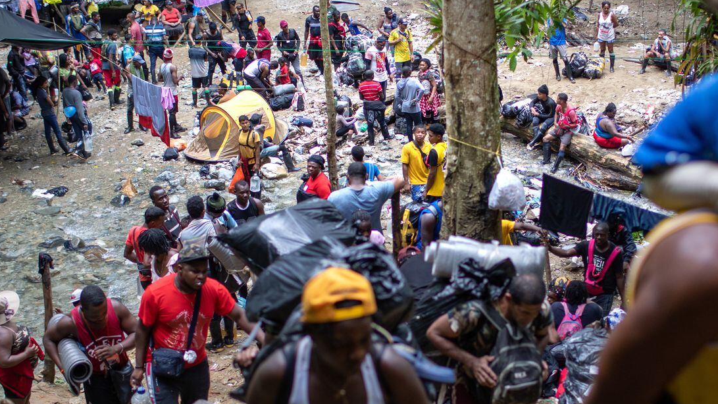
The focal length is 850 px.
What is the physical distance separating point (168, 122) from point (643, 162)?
46.7ft

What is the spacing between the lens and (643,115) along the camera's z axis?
1616 centimetres

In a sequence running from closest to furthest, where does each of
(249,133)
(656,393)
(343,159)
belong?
(656,393), (249,133), (343,159)

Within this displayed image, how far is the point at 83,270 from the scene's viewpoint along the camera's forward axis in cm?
1161

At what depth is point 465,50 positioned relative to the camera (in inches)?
228

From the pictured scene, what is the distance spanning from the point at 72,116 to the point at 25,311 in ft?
20.1

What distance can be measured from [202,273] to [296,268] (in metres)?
2.66

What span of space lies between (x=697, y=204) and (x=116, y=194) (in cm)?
1351

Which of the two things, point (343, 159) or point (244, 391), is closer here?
point (244, 391)

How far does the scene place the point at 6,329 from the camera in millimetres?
6422

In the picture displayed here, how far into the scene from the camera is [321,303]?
2.40 m

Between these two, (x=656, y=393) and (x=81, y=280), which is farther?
(x=81, y=280)

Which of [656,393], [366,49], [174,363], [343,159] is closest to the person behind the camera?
[656,393]

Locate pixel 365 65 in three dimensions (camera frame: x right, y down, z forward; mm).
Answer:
(167, -3037, 19032)

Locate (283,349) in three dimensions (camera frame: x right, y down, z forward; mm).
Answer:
(-229, 457, 2646)

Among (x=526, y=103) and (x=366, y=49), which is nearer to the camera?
(x=526, y=103)

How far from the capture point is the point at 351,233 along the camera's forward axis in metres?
4.10

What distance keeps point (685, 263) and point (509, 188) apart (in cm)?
447

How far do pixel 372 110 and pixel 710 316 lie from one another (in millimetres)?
14233

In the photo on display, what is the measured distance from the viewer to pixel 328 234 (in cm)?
418

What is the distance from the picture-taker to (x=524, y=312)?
388 centimetres

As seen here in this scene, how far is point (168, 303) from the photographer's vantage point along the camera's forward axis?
570 cm

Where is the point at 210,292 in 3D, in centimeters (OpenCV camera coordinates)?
(-99, 61, 584)
